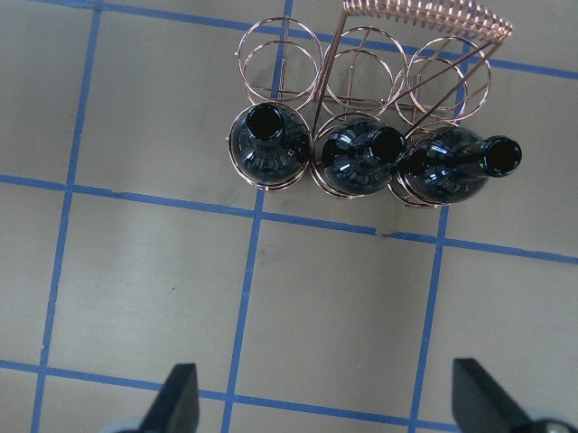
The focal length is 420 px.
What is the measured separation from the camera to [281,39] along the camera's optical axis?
1.780 ft

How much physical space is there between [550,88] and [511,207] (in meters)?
0.164

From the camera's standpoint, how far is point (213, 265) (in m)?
0.543

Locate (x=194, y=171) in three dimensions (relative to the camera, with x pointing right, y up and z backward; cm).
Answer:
(-13.0, 5.4, -54.2)

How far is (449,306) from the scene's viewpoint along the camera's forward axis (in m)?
0.545

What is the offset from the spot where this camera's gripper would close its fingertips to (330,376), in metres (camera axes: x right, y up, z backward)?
(0.036, -0.153, -0.385)

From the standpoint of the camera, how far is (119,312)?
0.542 metres

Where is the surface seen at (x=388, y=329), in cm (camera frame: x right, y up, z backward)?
(12.3, -15.2, -54.5)

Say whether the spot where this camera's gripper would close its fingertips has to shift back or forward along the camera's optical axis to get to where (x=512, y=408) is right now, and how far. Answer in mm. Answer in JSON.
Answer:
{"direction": "back", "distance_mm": 48}

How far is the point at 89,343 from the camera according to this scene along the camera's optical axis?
54.2cm

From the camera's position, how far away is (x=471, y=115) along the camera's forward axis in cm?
54.4

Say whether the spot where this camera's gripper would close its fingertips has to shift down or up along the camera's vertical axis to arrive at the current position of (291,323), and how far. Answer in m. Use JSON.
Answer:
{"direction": "down", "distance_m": 0.083}

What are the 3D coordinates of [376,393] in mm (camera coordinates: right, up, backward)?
(107, -236, -545)

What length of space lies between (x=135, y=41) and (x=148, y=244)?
263 mm

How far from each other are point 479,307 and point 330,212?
0.758 feet

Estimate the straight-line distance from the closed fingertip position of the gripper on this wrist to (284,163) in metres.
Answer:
0.239

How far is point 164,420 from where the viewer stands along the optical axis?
0.361ft

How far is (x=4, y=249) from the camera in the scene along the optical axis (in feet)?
1.773

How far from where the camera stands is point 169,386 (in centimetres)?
12.6

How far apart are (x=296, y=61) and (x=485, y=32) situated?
0.351 meters

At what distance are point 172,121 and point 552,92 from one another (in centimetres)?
49.7

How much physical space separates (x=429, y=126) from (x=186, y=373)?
48.7 centimetres
